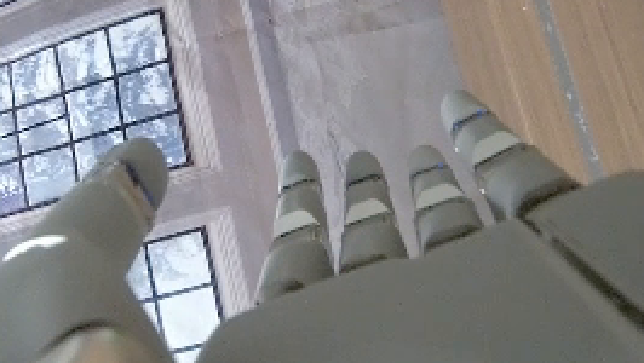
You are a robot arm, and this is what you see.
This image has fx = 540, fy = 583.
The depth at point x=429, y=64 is 566 millimeters.
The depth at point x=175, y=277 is 594 millimeters.
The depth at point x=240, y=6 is 583 millimeters.
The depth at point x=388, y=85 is 569 millimeters.
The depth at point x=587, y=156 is 314 millimeters.
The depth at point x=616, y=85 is 257 millimeters.
